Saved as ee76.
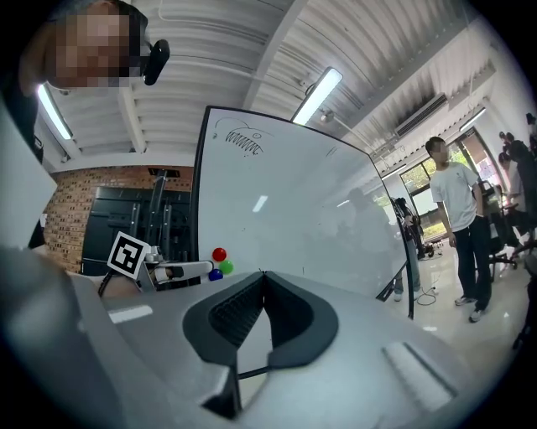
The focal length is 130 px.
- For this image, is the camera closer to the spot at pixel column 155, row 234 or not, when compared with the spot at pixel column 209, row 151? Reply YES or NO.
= NO
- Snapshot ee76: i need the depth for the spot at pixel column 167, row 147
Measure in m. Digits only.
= 1.454
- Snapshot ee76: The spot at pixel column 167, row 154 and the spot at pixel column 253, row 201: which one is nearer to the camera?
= spot at pixel column 253, row 201
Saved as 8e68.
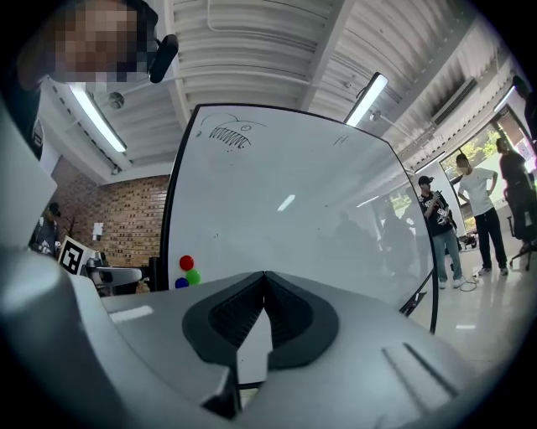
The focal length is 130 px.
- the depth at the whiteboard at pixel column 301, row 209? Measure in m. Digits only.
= 0.302
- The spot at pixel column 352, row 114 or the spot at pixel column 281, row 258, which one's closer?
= spot at pixel column 281, row 258
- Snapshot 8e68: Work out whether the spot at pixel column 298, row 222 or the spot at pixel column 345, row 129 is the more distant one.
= spot at pixel column 345, row 129
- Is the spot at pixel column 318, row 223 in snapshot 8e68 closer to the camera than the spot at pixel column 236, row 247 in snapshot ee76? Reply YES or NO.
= NO
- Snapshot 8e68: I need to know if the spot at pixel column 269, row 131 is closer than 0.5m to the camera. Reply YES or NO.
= YES
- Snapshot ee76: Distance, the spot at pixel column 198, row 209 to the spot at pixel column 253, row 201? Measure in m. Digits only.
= 0.127
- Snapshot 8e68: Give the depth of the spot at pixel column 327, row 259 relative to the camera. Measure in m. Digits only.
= 0.277
